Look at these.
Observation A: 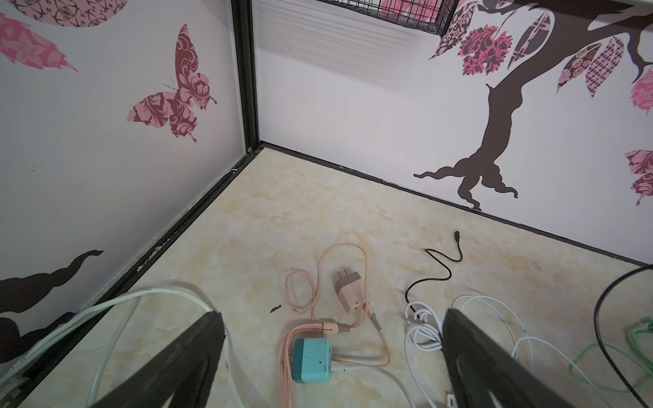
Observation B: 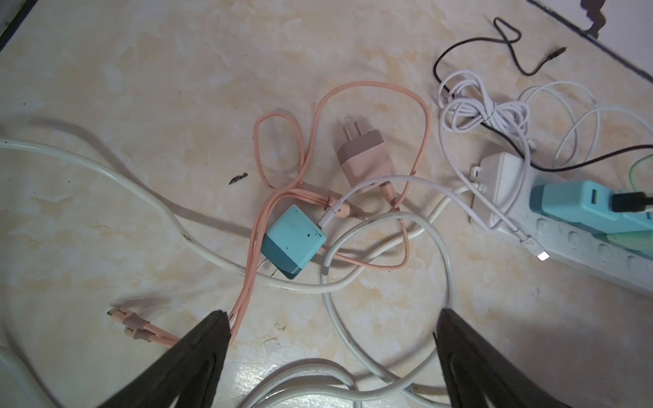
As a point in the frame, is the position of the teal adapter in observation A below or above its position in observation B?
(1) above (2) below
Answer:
2
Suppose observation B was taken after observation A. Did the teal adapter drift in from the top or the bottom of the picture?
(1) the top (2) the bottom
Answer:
2
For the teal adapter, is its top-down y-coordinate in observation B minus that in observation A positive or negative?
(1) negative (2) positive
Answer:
1
